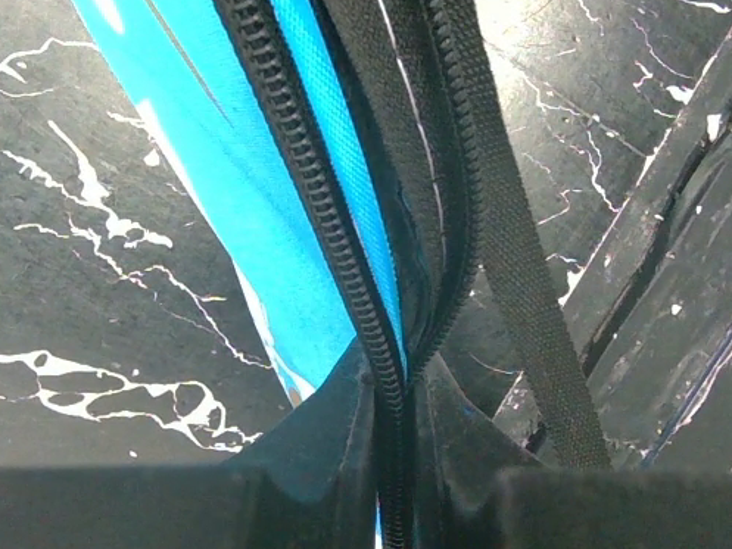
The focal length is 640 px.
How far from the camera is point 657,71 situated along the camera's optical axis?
0.940 feet

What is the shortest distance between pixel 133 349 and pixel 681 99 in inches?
10.77

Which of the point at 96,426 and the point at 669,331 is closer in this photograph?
the point at 96,426

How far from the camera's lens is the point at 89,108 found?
0.25m

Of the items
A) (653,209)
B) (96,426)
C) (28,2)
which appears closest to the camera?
(28,2)

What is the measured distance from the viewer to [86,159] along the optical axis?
0.843 feet

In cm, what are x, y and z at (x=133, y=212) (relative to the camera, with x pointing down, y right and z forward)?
(-2.5, -9.4, 26.5)

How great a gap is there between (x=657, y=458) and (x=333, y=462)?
318mm

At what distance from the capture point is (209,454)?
297 mm

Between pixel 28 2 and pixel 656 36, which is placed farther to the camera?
pixel 656 36

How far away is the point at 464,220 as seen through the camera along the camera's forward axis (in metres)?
0.12

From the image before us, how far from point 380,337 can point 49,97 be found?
0.20m

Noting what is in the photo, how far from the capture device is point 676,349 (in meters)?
0.33

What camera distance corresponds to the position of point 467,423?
9.4cm

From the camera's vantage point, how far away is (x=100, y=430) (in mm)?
286

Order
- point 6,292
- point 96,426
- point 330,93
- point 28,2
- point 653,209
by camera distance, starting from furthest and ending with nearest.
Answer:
1. point 653,209
2. point 96,426
3. point 6,292
4. point 28,2
5. point 330,93

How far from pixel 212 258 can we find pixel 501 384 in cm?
15.1

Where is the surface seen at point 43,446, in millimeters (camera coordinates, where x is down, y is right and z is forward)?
(75, -139, 283)

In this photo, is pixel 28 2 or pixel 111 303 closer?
pixel 28 2

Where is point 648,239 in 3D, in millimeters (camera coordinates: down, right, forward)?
(-18, 143, 312)

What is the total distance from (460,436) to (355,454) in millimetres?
16

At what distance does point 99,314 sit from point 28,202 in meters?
0.05

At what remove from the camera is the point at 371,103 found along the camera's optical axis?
108mm
